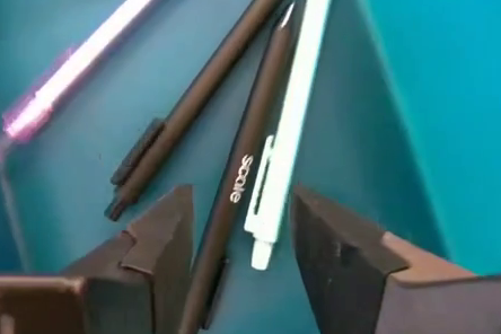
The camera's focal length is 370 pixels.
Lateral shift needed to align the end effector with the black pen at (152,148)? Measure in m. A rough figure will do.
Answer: To be in line with the black pen at (152,148), the fingertips should slide 0.03 m left.
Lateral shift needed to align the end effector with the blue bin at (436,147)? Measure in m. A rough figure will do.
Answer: To be in line with the blue bin at (436,147), the fingertips should slide 0.07 m right.
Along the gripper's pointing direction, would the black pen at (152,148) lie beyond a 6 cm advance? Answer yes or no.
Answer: no
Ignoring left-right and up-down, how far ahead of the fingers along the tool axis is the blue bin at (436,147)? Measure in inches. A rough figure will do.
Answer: To be level with the blue bin at (436,147), the gripper must still advance 1 in.
